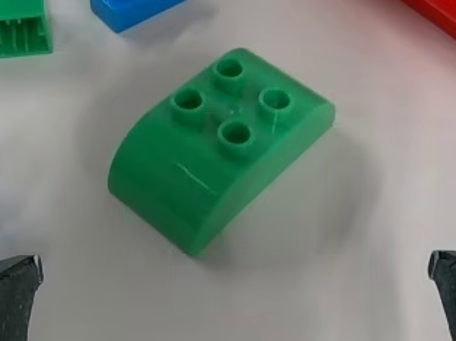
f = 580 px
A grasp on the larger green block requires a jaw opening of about four centimetres.
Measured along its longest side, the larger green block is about six centimetres.
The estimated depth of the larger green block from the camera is fifteen centimetres.
